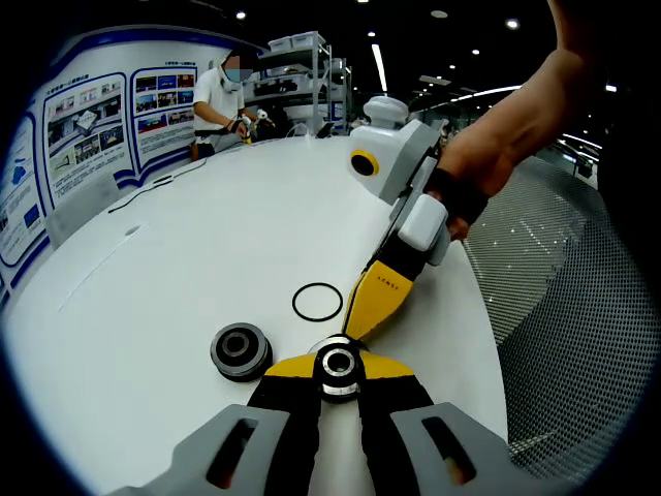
**In terms of depth, which comes first from the camera: the spot at pixel <376, 163> or the spot at pixel <422, 183>?**
the spot at pixel <422, 183>

**Estimate, in the real 3D scene, the distance from the spot at pixel <469, 393> to the person at pixel <220, 93>. [inches] Roughly is fine. Don't use digits. Write "None" for anything that's not in the picture.**
seventy-one inches

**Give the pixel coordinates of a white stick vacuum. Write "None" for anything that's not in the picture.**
None

